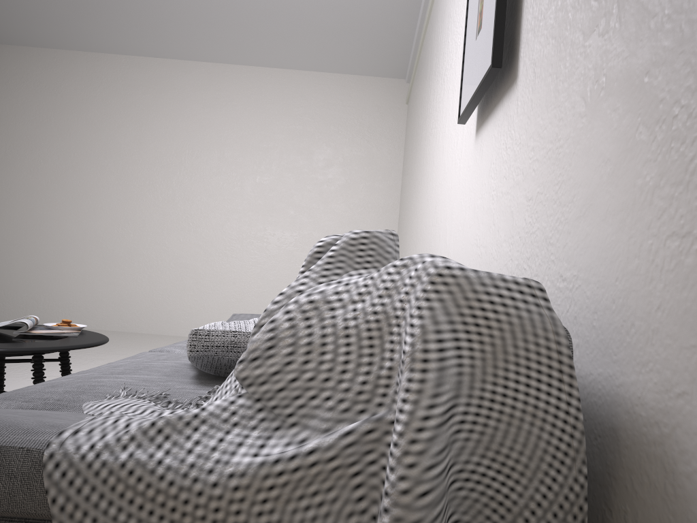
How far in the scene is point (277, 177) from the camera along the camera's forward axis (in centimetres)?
704

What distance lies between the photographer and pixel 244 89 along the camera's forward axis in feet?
23.2

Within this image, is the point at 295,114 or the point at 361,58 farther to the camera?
the point at 295,114

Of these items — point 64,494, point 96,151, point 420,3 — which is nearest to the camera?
point 64,494

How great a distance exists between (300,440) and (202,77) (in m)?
6.99

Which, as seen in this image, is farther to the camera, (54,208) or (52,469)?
(54,208)

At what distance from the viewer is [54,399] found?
1.22 meters

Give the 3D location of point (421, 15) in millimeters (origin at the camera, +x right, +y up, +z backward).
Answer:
(433, 2183, -5335)

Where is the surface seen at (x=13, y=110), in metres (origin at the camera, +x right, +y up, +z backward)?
(-4.18, 1.76, -7.01)

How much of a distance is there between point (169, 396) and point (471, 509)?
0.77 m

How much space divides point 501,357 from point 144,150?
23.0ft

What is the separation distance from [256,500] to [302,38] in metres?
6.05

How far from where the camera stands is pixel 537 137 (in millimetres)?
1369

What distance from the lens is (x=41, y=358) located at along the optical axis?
210 cm

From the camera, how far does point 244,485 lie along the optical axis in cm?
72

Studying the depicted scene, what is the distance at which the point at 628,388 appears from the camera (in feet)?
2.67

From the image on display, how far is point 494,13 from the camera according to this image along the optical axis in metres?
1.67

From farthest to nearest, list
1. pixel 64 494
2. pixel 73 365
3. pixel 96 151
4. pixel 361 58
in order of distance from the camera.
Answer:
pixel 96 151
pixel 361 58
pixel 73 365
pixel 64 494

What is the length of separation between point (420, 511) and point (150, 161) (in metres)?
7.04

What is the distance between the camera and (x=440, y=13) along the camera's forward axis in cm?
393

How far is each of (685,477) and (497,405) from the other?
220mm

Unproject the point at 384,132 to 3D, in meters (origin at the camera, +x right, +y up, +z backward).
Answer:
(0.14, 1.52, -7.09)

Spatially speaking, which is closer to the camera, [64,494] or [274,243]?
[64,494]
